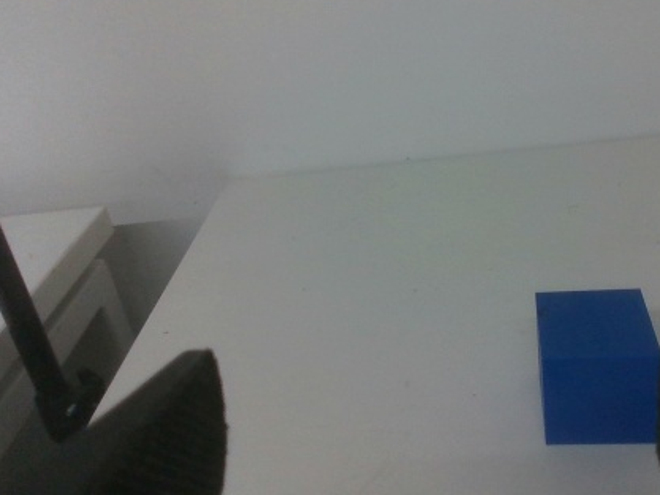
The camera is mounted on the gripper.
Approach-axis distance from fingertips to the blue cube, please.
a. 15.8 cm
b. 9.9 cm
a.

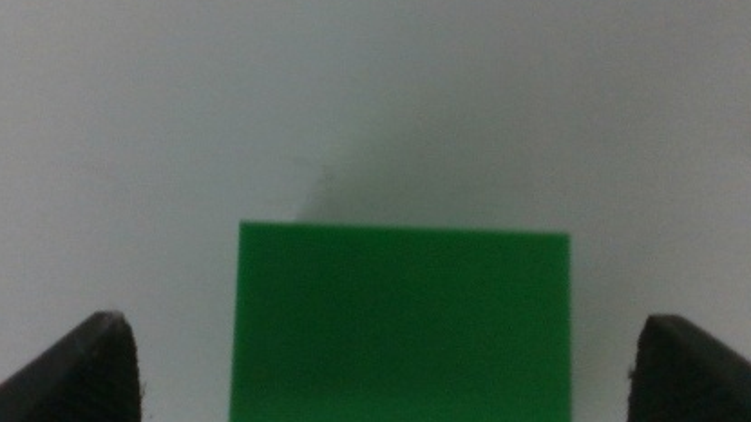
Approach-axis distance from fingertips to the green cube @ (400, 350), please.
1.5 cm

